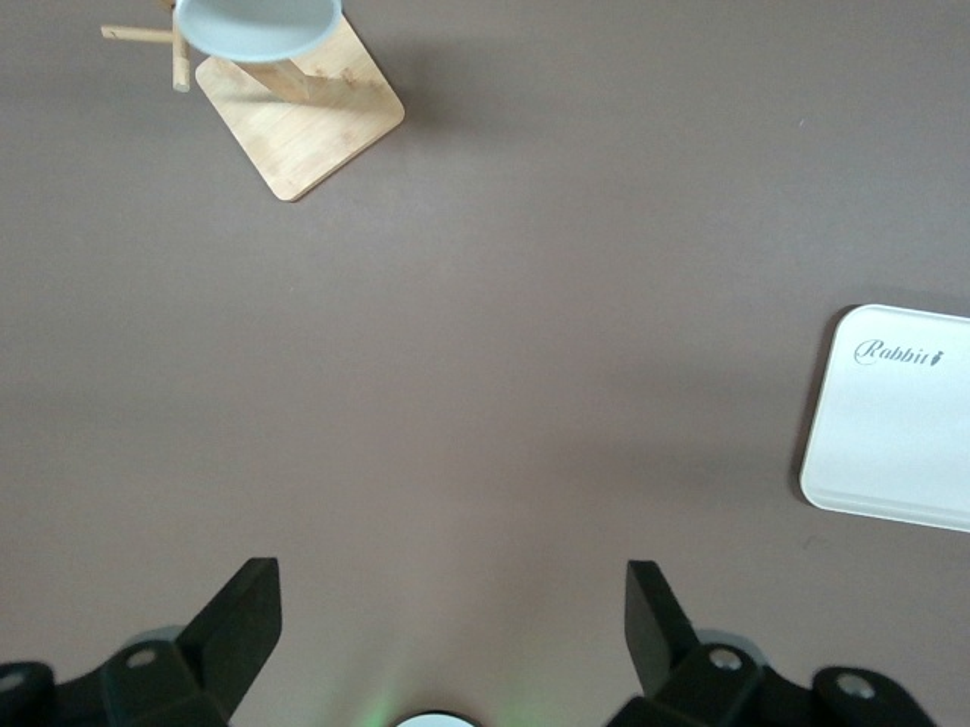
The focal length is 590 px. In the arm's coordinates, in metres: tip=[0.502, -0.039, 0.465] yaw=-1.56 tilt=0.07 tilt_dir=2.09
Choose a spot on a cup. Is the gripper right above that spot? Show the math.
Cup: pixel (259, 23)
Where the gripper would land: (506, 374)
Error right in the picture ≈ -0.137 m
Error up in the picture ≈ 0.251 m
Picture right, in the arm's axes = (cos(yaw), sin(yaw)) = (cos(-1.56), sin(-1.56)) = (0.011, -1.000)
Picture up, in the arm's axes = (-sin(yaw), cos(yaw)) = (1.000, 0.011)
Move = error right × picture right + error up × picture up = -0.137 × (0.011, -1.000) + 0.251 × (1.000, 0.011) = (0.249, 0.140) m
Goal = tip + move = (0.502, -0.039) + (0.249, 0.140) = (0.751, 0.101) m
Distance to move = √(0.249² + 0.140²) = 0.286 m
Lined up (within 0.02 m)? 0.286 ≥ 0.02, so no
